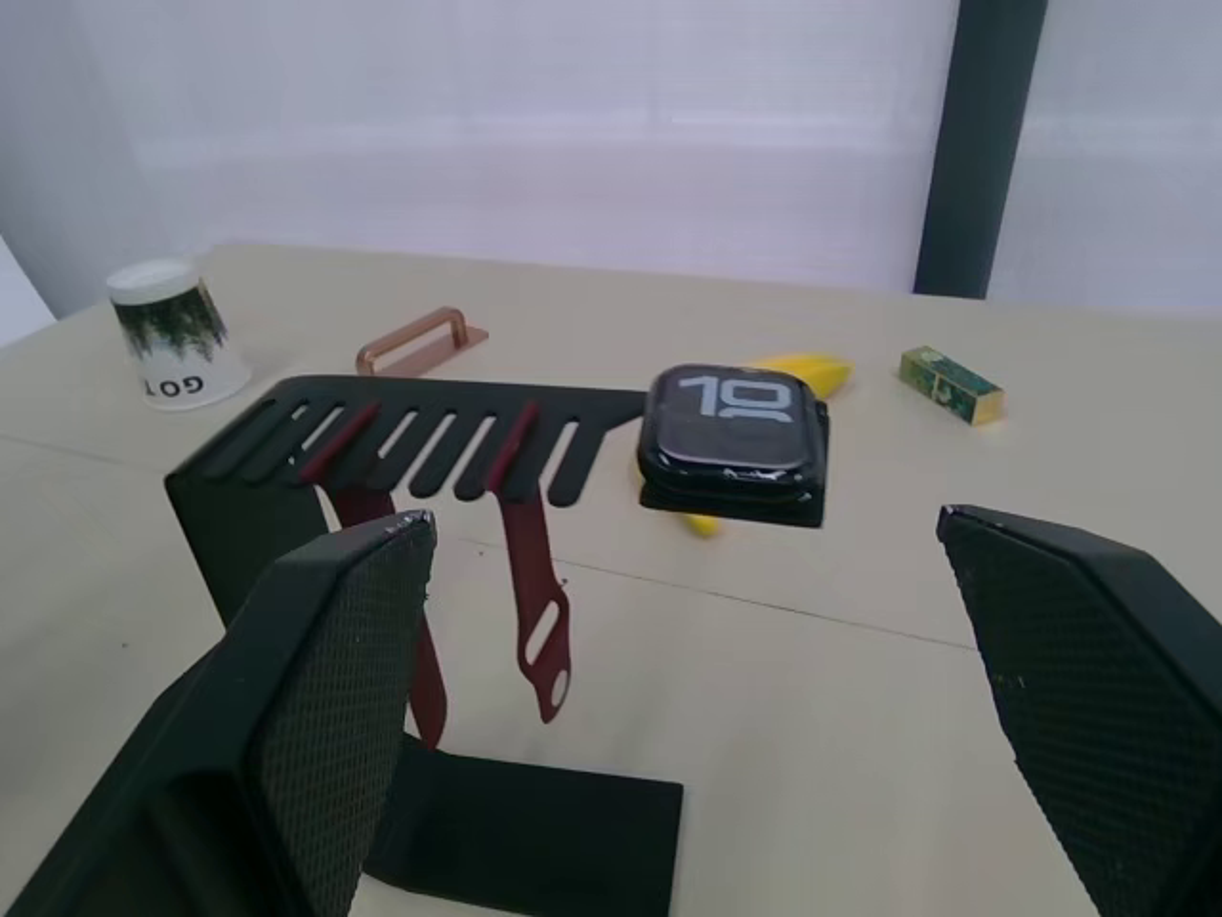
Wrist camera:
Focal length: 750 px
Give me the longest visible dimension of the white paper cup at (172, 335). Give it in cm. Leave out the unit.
10.8
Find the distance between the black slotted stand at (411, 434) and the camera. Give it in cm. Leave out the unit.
17.7
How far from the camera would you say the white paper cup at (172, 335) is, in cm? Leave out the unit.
51.9
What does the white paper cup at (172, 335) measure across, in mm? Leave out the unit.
68
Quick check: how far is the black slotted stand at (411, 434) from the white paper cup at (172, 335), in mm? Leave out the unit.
437
